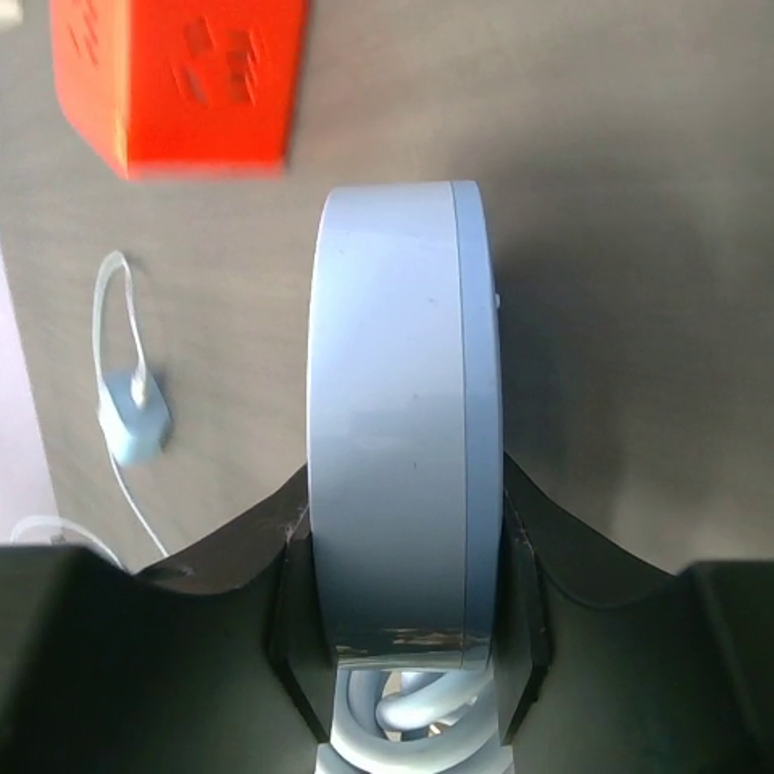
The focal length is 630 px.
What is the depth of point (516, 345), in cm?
17.0
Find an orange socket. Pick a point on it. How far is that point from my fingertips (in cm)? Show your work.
Where the fingertips would meet: at (417, 462), depth ≈ 14.9 cm
Orange socket: at (171, 87), depth ≈ 18.4 cm
Forward = object depth - fingertip depth = 18.4 - 14.9 = 3.5 cm
Right of the fingertips ≈ -7.3 cm
Down from the fingertips ≈ -10.6 cm
Distance = sqrt(forward^2 + right^2 + down^2) = sqrt(3.5^2 + (-7.3)^2 + (-10.6)^2) = 13.3 cm
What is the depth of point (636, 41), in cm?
12.9
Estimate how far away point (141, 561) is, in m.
0.497
